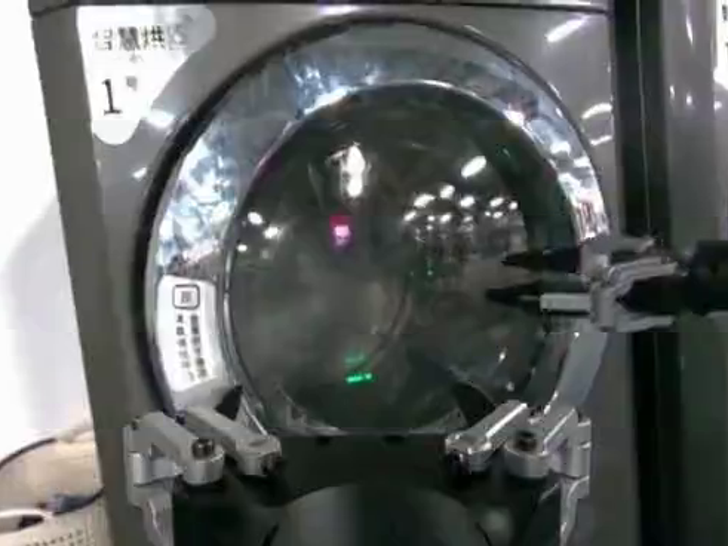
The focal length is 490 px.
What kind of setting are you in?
I'm facing the front of a grey machine with a round glass door, in a brightly lit indoor space.
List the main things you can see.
Grey machine, round glass door, white labels, robot grippers, light-coloured basket
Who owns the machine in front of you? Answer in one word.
Unknown
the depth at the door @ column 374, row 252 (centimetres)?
About 56 cm.
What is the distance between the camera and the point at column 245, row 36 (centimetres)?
Estimated at 48 cm.
